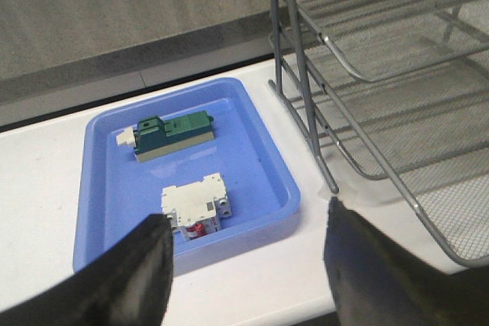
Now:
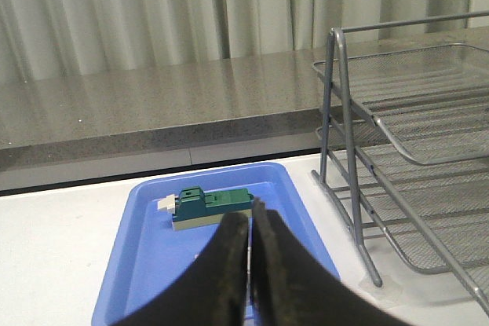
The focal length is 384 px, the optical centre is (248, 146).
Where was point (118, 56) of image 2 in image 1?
out of view
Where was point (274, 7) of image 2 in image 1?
out of view
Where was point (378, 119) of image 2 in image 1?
[326, 36]
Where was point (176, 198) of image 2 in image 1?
[134, 130]
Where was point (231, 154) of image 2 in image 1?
[184, 71]
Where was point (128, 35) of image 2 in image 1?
out of view
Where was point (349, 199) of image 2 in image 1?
[304, 109]
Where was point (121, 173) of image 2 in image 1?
[72, 106]
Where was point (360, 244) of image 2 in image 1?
[318, 155]
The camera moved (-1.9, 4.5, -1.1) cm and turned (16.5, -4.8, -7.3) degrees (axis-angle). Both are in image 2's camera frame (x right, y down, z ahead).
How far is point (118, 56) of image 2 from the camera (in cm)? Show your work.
In image 1: out of view, so can't triangulate
Depth ≈ 127.3 cm
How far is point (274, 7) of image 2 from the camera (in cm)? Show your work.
In image 1: out of view, so can't triangulate
Depth ≈ 122.2 cm
